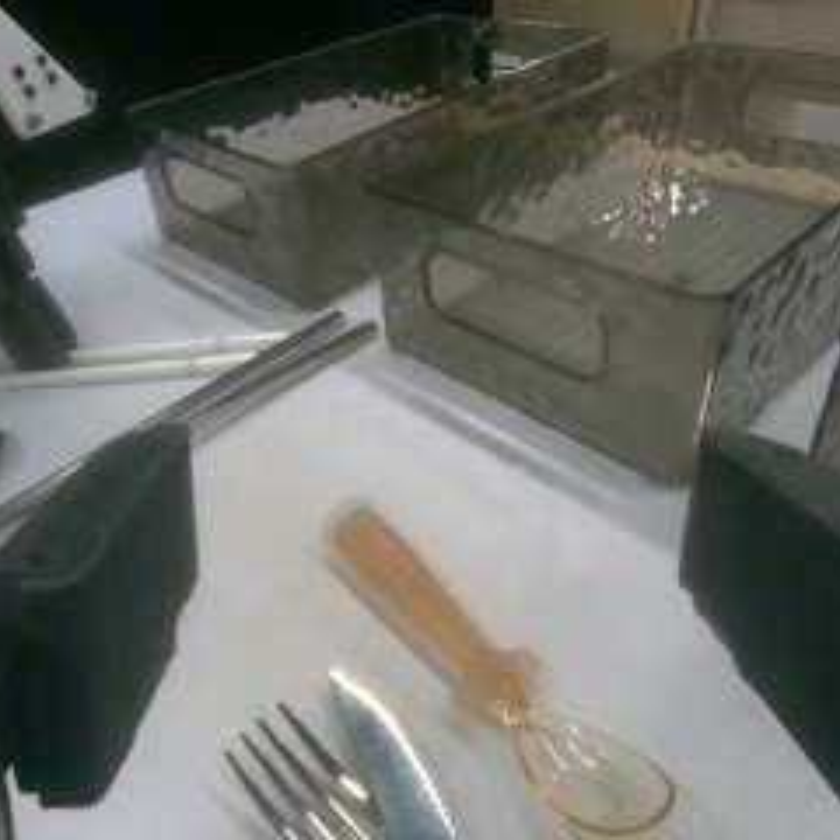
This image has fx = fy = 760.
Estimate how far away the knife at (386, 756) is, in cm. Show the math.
Physical span ≈ 1.5 cm
Endpoints: (359, 769), (414, 745)
Span in pixels = √((414 - 359)² + (769 - 745)²) = 60 px
Distance from the camera = focal length × physical span / span in pixels = 760 × 1.5 / 60 = 19.0 cm
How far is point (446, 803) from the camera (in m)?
0.186
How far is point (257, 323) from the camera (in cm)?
38.1
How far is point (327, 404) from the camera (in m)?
0.323
